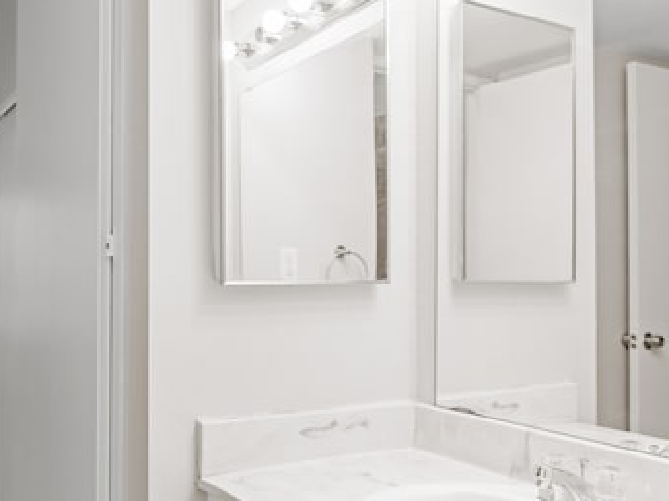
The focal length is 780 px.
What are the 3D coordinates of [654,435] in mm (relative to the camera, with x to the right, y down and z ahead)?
(569, 335, 1450)

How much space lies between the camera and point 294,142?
1705 millimetres

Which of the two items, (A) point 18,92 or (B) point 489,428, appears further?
(A) point 18,92

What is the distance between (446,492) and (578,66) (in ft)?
2.89

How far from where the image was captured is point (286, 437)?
1.66 meters

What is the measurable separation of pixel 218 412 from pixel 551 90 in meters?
0.95

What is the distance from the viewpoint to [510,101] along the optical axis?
1.75 meters

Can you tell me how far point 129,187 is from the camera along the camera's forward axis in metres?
1.60

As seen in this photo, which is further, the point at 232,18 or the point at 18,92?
the point at 18,92

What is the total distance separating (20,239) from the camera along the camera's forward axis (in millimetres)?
2296

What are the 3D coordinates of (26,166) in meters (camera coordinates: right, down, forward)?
(-0.91, -0.25, 2.22)

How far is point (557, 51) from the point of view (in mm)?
1672

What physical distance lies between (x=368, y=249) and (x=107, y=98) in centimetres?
67

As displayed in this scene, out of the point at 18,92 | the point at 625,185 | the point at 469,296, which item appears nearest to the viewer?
the point at 625,185

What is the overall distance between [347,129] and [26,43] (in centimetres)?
107

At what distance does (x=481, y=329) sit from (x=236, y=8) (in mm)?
882

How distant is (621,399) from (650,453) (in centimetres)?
12

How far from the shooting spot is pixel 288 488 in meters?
1.49

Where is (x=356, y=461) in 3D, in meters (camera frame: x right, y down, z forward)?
(0.05, 0.47, 1.73)

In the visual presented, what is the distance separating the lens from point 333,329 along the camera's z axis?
70.1 inches

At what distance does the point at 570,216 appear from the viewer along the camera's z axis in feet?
5.31

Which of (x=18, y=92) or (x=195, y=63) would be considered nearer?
(x=195, y=63)

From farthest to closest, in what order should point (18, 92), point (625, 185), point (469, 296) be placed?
point (18, 92), point (469, 296), point (625, 185)
